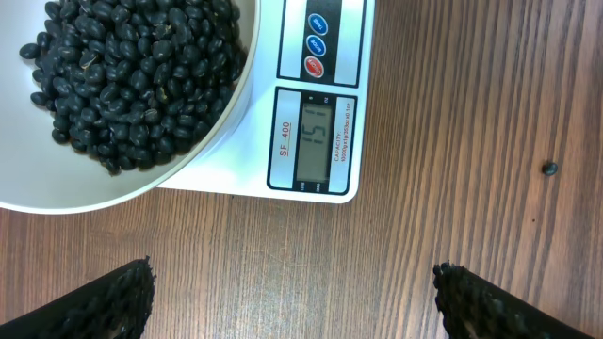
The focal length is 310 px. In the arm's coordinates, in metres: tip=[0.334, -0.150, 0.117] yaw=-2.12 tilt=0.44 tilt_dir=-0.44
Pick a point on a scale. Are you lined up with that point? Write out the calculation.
Scale: at (287, 156)
Spot straight below the gripper: (310, 214)
Error right in the picture ~ -0.015 m
Error up in the picture ~ 0.041 m
Picture right, in the arm's axes = (cos(yaw), sin(yaw)) = (cos(-2.12), sin(-2.12)) = (-0.522, -0.853)
Picture up, in the arm's axes = (-sin(yaw), cos(yaw)) = (0.853, -0.522)
Move = error right * picture right + error up * picture up = -0.015 * (-0.522, -0.853) + 0.041 * (0.853, -0.522) = (0.043, -0.009) m
Goal = tip + move = (0.334, -0.150) + (0.043, -0.009) = (0.377, -0.159) m
Distance to move = sqrt(0.043**2 + (-0.009)**2) = 0.044 m
Lined up (within 0.02 m)? 0.044 >= 0.02, so no
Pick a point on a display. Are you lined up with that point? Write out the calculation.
Display: at (317, 113)
Spot straight below the gripper: (310, 214)
Error right in the picture ~ 0.004 m
Error up in the picture ~ 0.070 m
Picture right, in the arm's axes = (cos(yaw), sin(yaw)) = (cos(-2.12), sin(-2.12)) = (-0.522, -0.853)
Picture up, in the arm's axes = (-sin(yaw), cos(yaw)) = (0.853, -0.522)
Move = error right * picture right + error up * picture up = 0.004 * (-0.522, -0.853) + 0.070 * (0.853, -0.522) = (0.058, -0.040) m
Goal = tip + move = (0.334, -0.150) + (0.058, -0.040) = (0.392, -0.190) m
Distance to move = sqrt(0.058**2 + (-0.040)**2) = 0.070 m
Lined up (within 0.02 m)? 0.070 >= 0.02, so no
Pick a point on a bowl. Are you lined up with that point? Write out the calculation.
Bowl: at (55, 183)
Spot straight below the gripper: (310, 214)
Error right in the picture ~ -0.124 m
Error up in the picture ~ 0.025 m
Picture right, in the arm's axes = (cos(yaw), sin(yaw)) = (cos(-2.12), sin(-2.12)) = (-0.522, -0.853)
Picture up, in the arm's axes = (-sin(yaw), cos(yaw)) = (0.853, -0.522)
Move = error right * picture right + error up * picture up = -0.124 * (-0.522, -0.853) + 0.025 * (0.853, -0.522) = (0.086, 0.093) m
Goal = tip + move = (0.334, -0.150) + (0.086, 0.093) = (0.420, -0.057) m
Distance to move = sqrt(0.086**2 + 0.093**2) = 0.127 m
Lined up (within 0.02 m)? 0.127 >= 0.02, so no
